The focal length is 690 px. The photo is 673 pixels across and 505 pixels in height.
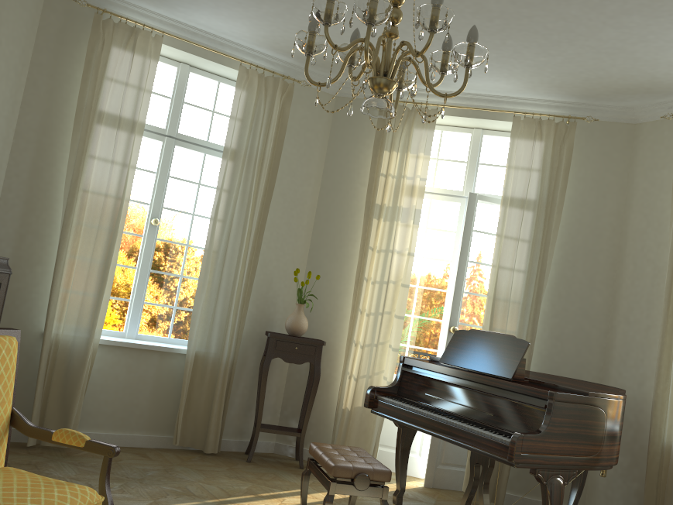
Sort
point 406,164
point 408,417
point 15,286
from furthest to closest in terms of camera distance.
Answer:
point 406,164 > point 15,286 > point 408,417

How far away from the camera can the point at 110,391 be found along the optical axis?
5.74 m

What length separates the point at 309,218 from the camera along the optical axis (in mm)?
6651

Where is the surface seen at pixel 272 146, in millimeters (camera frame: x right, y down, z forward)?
(-580, -974, 6297)

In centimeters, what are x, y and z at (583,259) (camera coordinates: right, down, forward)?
(219, 7, 602)

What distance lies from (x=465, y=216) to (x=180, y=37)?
2.95m

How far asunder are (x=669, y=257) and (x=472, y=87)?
7.38ft

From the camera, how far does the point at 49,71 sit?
5.48 m

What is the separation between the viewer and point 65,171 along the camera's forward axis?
5543 millimetres

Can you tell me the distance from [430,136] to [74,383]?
3674 mm

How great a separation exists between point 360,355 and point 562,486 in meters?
2.56

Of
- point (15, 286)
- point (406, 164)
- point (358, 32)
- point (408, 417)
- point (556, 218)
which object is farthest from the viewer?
point (406, 164)

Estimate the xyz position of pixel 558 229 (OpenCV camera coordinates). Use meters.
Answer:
(1.94, -0.20, 5.95)

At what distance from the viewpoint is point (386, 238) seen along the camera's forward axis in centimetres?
629

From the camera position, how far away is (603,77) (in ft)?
17.8

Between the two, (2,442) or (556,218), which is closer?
(2,442)

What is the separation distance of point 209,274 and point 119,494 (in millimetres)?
2091

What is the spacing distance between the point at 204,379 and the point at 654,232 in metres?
4.02

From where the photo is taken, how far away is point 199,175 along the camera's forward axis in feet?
21.1

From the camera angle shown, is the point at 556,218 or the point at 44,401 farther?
the point at 556,218

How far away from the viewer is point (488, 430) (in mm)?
4088

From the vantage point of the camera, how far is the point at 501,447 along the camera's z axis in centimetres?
382
